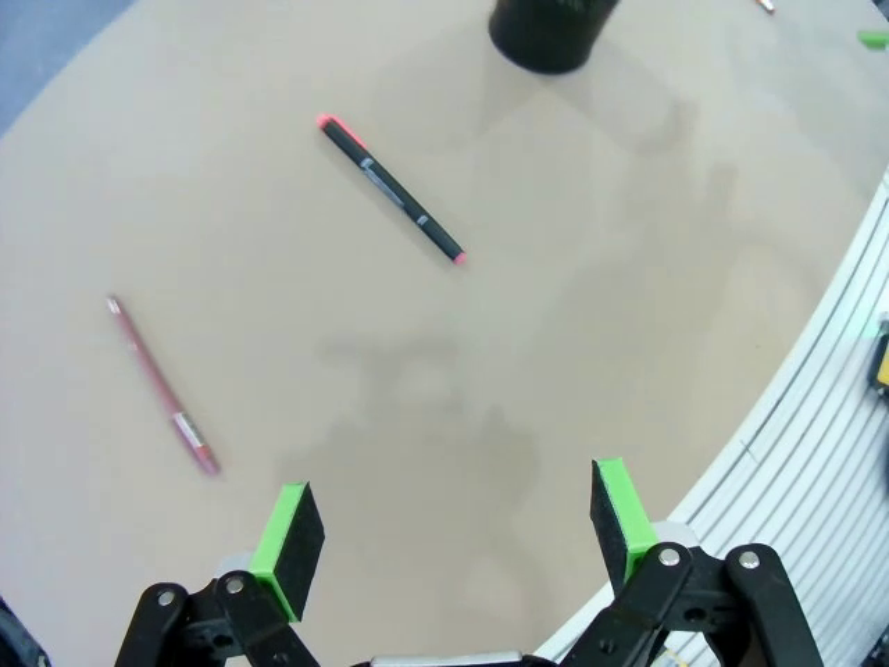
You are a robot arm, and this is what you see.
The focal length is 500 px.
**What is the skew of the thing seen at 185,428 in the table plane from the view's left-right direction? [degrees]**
about 53°

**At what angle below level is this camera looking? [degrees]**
about 83°

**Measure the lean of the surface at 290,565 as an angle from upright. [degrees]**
about 5°

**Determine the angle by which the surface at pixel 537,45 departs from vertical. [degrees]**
about 1°

